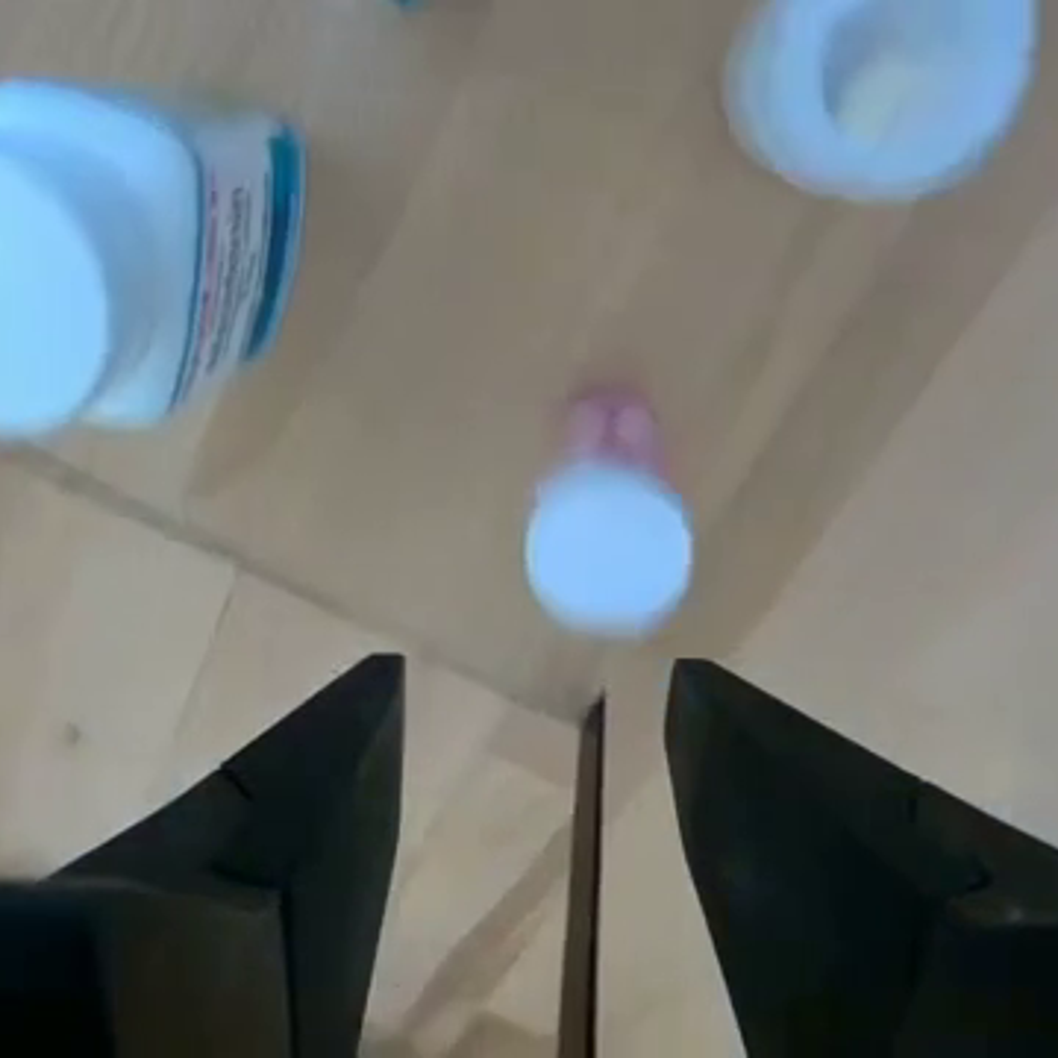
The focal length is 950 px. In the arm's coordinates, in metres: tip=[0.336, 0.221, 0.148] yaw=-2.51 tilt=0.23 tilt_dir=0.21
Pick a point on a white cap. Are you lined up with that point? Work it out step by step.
White cap: pixel (609, 536)
Spot straight below the gripper: (576, 590)
Offset right in the picture ≈ 0.005 m
Offset up in the picture ≈ 0.009 m
Picture right, in the arm's axes = (cos(yaw), sin(yaw)) = (cos(-2.51), sin(-2.51)) = (-0.807, -0.590)
Picture up, in the arm's axes = (-sin(yaw), cos(yaw)) = (0.590, -0.807)
Move = offset right * picture right + offset up * picture up = 0.005 * (-0.807, -0.590) + 0.009 * (0.590, -0.807) = (0.001, -0.010) m
Goal = tip + move = (0.336, 0.221) + (0.001, -0.010) = (0.337, 0.211) m
Length of the move = sqrt(0.001^2 + (-0.010)^2) = 0.010 m
Lined up (within 0.02 m)? 0.010 < 0.02, so yes
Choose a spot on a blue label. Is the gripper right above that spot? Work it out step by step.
Blue label: pixel (233, 254)
Spot straight below the gripper: (576, 590)
Offset right in the picture ≈ -0.062 m
Offset up in the picture ≈ 0.052 m
Picture right, in the arm's axes = (cos(yaw), sin(yaw)) = (cos(-2.51), sin(-2.51)) = (-0.807, -0.590)
Picture up, in the arm's axes = (-sin(yaw), cos(yaw)) = (0.590, -0.807)
Move = offset right * picture right + offset up * picture up = -0.062 * (-0.807, -0.590) + 0.052 * (0.590, -0.807) = (0.081, -0.005) m
Goal = tip + move = (0.336, 0.221) + (0.081, -0.005) = (0.417, 0.216) m
Length of the move = sqrt(0.081^2 + (-0.005)^2) = 0.081 m
Lined up (within 0.02 m)? 0.081 >= 0.02, so no
